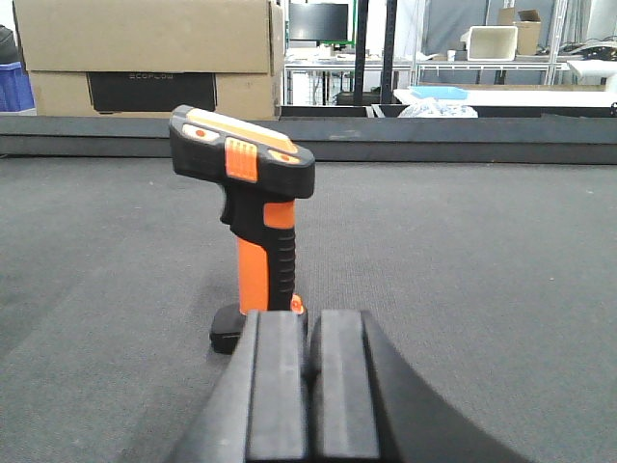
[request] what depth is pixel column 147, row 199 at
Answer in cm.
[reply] 73.6
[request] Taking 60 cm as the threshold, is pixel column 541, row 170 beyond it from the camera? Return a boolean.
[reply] true
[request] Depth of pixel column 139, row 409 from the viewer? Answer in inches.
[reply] 12.7
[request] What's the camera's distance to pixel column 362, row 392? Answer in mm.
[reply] 92
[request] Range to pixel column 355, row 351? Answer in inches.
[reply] 4.1
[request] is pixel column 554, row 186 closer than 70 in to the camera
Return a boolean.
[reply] true
